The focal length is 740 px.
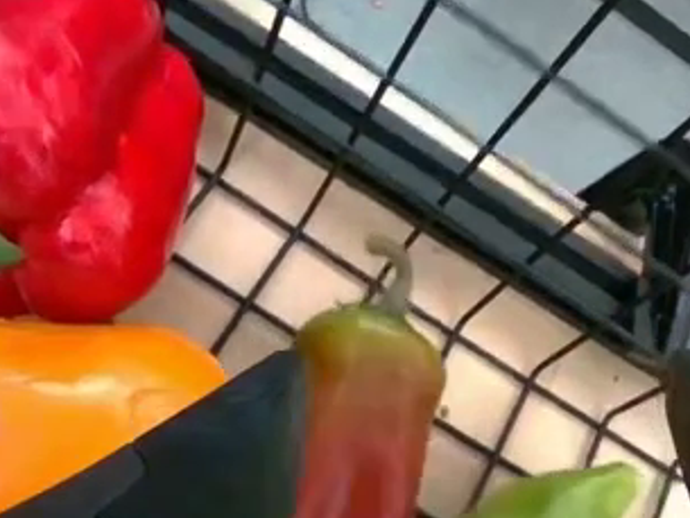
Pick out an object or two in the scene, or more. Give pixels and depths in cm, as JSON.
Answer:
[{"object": "red bell pepper", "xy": [1, 100], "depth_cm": 13.9}, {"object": "long red chili pepper", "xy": [358, 485], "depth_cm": 17.0}]

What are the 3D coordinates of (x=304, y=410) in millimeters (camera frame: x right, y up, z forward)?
(-5, -21, 104)

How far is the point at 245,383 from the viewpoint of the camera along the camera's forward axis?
0.09 metres

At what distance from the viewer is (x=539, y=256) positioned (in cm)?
21.0

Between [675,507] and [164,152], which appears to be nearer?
[164,152]

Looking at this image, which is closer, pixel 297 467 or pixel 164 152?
pixel 297 467

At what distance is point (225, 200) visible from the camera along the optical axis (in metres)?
0.22

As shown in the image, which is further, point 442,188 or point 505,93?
point 505,93

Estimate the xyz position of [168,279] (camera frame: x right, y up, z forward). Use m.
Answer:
(-0.048, -0.006, 0.213)

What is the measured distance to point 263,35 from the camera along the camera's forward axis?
223 mm

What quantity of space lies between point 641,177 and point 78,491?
21.5cm

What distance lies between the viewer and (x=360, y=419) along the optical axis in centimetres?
17.3

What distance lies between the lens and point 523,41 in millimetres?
1313

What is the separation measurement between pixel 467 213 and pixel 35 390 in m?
0.13

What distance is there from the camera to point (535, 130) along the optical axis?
49.47 inches

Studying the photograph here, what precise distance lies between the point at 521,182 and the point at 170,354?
0.13m

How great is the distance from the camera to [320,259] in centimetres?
22.5

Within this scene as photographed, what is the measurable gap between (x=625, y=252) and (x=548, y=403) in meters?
0.06
